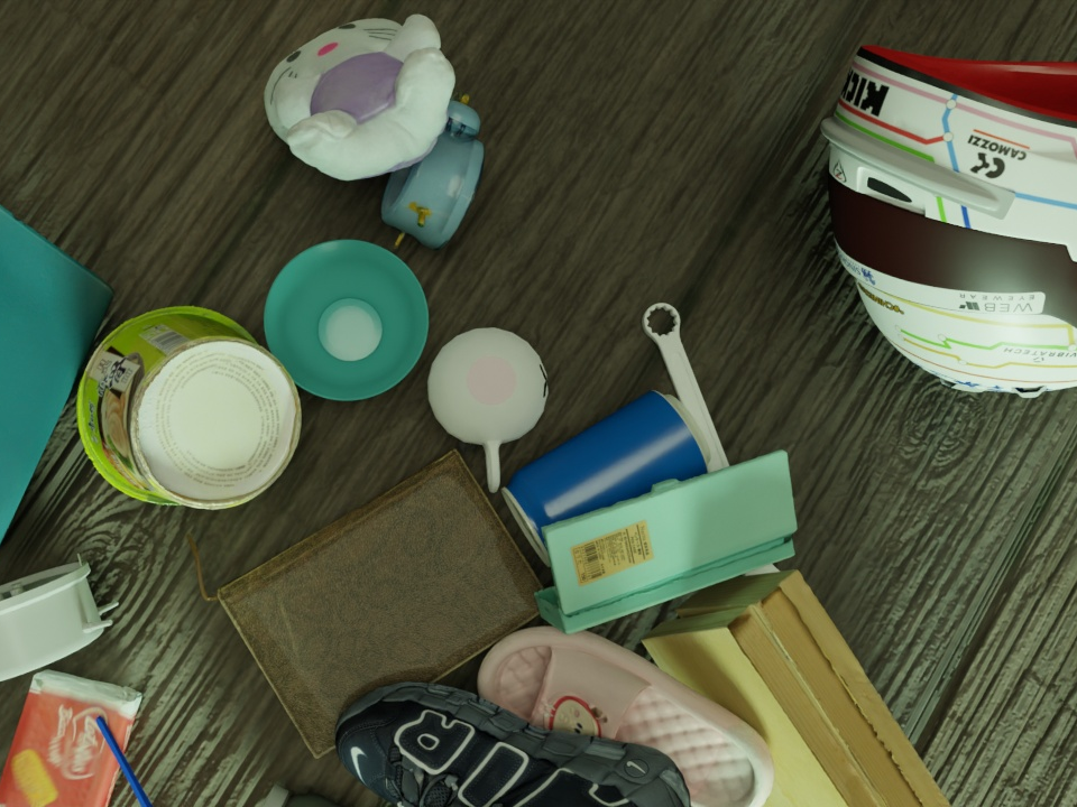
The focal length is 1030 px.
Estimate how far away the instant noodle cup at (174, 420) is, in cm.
72.1
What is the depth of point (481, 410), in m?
0.736
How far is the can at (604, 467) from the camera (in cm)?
77.6
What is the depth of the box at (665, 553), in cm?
74.3
